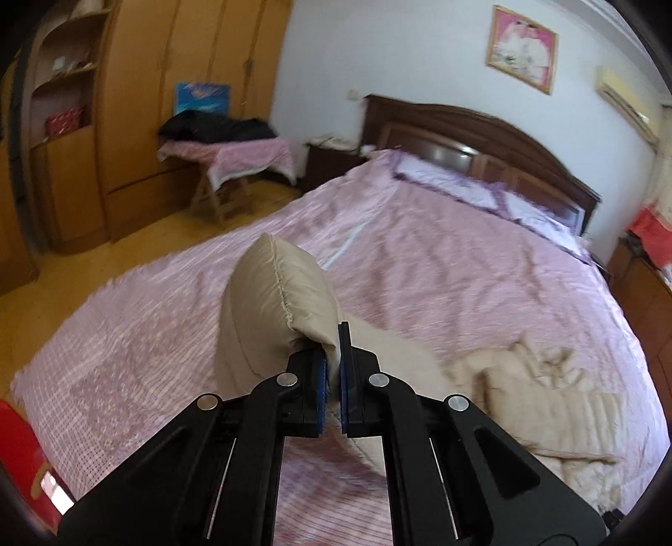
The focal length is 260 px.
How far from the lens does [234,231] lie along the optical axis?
1.857 ft

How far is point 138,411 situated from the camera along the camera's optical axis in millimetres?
194

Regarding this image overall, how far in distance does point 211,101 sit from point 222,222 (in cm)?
85.4

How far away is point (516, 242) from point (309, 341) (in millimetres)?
1143

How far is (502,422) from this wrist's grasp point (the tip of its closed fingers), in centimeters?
26.1

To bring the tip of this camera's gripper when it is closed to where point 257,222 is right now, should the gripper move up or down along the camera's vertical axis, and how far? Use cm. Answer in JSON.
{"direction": "up", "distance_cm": 16.1}

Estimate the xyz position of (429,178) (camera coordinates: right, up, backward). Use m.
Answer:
(0.554, 0.533, -1.349)

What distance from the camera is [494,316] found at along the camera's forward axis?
1.536ft

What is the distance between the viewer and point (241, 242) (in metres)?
0.510

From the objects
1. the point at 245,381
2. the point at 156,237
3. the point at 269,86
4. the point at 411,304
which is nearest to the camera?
the point at 245,381

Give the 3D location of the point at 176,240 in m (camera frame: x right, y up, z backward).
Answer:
(-0.909, 0.176, -1.281)

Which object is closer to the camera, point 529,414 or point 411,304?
point 529,414

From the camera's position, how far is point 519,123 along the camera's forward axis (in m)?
1.277

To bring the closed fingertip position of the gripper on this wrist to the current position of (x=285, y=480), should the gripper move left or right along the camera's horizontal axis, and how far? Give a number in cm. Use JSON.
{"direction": "left", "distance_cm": 4.6}

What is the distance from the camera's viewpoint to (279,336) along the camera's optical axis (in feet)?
0.336

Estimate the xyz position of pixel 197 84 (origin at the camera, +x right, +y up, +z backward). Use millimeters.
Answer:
(-854, 1169, -1129)

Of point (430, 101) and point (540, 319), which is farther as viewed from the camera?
point (430, 101)

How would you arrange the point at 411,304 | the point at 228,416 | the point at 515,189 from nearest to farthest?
the point at 228,416 → the point at 411,304 → the point at 515,189

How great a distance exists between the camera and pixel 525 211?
4.164ft

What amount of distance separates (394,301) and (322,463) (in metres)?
0.310

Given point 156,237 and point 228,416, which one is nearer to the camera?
point 228,416

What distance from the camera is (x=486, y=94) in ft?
4.230

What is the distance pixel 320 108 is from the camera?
5.933ft

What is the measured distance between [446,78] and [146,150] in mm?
2052

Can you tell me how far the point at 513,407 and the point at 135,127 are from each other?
69.46 inches

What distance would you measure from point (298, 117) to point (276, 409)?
2291 mm

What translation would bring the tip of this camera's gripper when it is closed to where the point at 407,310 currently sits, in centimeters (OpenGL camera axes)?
(13.1, -3.6, -30.7)
